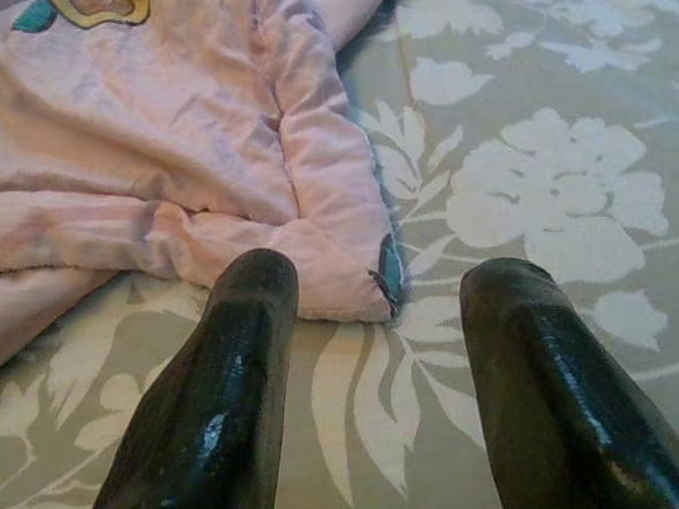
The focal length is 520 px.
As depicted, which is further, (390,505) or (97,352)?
(97,352)

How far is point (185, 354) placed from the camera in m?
0.068

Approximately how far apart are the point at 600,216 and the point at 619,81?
107 mm

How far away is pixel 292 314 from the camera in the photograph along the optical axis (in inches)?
3.78

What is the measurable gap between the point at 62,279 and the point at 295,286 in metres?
0.207

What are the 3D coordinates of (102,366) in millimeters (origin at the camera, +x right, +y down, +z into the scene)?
(-117, 55, 252)

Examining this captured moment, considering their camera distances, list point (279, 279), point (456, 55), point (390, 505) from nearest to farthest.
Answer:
point (279, 279) → point (390, 505) → point (456, 55)

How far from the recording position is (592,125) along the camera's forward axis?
290mm

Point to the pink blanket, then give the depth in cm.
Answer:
(161,164), 27.6 cm

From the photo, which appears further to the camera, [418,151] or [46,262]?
[418,151]

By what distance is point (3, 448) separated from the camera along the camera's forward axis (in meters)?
0.238

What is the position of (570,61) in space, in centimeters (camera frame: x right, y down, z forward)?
(14.8, -12.3, 32.4)

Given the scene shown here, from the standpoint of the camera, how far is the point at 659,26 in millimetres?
329

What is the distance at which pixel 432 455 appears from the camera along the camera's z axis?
0.688 ft

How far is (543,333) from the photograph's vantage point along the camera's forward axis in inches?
2.66

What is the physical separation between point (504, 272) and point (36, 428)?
24.1 centimetres

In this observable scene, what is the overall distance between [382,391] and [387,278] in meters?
0.051

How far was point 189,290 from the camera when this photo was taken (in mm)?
266
